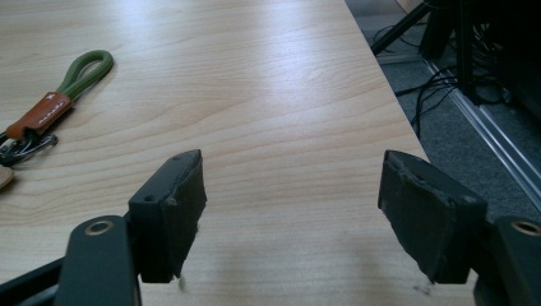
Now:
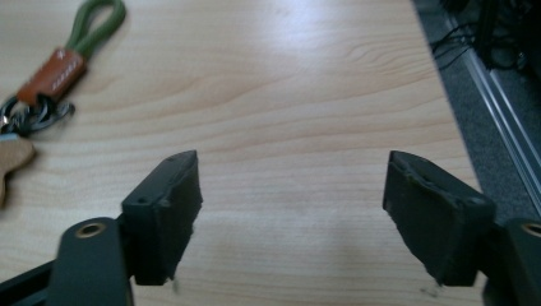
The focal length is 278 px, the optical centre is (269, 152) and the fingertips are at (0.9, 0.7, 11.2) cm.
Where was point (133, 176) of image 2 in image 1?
[103, 192]
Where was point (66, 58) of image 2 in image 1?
[55, 98]
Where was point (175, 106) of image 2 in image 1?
[148, 131]
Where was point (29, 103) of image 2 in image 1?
[17, 138]
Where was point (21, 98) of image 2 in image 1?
[9, 133]
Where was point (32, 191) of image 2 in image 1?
[4, 213]
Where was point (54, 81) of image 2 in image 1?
[41, 117]
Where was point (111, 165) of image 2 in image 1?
[84, 184]
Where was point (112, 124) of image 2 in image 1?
[90, 150]
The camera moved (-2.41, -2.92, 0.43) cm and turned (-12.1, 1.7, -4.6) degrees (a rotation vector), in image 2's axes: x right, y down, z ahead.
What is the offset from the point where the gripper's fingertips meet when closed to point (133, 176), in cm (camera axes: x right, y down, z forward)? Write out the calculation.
In image 1: (103, 192)
Lens distortion: small
Corrected for the turn = (103, 192) rotated by (12.1, -1.7, 4.6) degrees = (92, 119)
Disparity in y = 119 - 176 = -57 px
Pixels from centre = 119 - 152 = -33 px
Depth = (focal length · move down - pixels from centre · move ahead) / disparity = (278 · (-2.92) - (-33) · 0.43) / (-57) = (-811.76 - (-14.19)) / (-57) = -797.57 / (-57) = 14.0 cm
Right of the camera = (x - centre x) · depth / focal length = (133 - 269) · 14.0 / 278 = -6.8 cm
Down from the camera = (y - centre y) · depth / focal length = (176 - 152) · 14.0 / 278 = 1.2 cm
From the fingertips = (right, down, depth) - fingertips = (-6.8, 1.2, 14.0) - (0.9, 0.7, 11.2) = (-7.7, 0.5, 2.8) cm
Would closing now pinch that exact spot? no
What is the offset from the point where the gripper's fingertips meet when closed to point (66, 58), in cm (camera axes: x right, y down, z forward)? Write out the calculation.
In image 1: (55, 98)
Lens distortion: small
Corrected for the turn = (55, 98) rotated by (12.1, -1.7, 4.6) degrees = (33, 12)
Disparity in y = 12 - 58 = -46 px
Pixels from centre = 12 - 152 = -140 px
Depth = (focal length · move down - pixels from centre · move ahead) / disparity = (278 · (-2.92) - (-140) · 0.43) / (-46) = (-811.76 - (-60.2)) / (-46) = -751.56 / (-46) = 16.3 cm
Right of the camera = (x - centre x) · depth / focal length = (66 - 269) · 16.3 / 278 = -11.9 cm
Down from the camera = (y - centre y) · depth / focal length = (58 - 152) · 16.3 / 278 = -5.5 cm
From the fingertips = (right, down, depth) - fingertips = (-11.9, -5.5, 16.3) - (0.9, 0.7, 11.2) = (-12.8, -6.2, 5.1) cm
Would closing now pinch that exact spot? no
